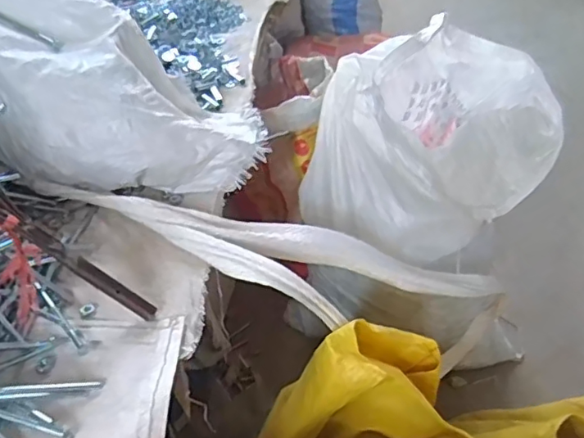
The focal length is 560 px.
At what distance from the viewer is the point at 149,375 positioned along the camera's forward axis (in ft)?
1.741

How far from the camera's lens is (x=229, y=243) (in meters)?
0.637

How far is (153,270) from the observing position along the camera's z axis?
24.83 inches

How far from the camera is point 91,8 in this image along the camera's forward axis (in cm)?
70.4

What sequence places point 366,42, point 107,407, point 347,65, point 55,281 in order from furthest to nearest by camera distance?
point 366,42
point 347,65
point 55,281
point 107,407

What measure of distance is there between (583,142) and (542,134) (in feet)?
2.407

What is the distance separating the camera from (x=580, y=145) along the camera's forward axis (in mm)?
1418

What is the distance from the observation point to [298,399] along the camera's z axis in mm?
667

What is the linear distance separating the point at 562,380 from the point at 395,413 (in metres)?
0.545

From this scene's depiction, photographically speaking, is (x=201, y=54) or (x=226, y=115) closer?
(x=226, y=115)

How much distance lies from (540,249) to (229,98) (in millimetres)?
744

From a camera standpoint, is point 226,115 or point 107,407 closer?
point 107,407

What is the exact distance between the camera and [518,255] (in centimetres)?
115.2

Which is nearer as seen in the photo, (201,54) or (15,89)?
(15,89)

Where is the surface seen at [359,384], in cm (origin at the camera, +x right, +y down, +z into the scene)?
(7.7, 18.2, 62.1)

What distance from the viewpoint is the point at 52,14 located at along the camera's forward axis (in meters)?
0.708

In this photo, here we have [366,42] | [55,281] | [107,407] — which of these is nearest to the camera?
[107,407]

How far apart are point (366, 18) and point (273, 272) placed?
1.182 m

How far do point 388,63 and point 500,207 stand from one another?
27.1cm

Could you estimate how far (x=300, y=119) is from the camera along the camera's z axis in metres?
1.040

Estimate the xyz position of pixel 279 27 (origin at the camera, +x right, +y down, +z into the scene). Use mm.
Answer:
(-28, -522, 1529)

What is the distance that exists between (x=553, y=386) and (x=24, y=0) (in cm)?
103.8

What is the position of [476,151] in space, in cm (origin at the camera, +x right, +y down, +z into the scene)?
(28.1, -10.4, 82.9)
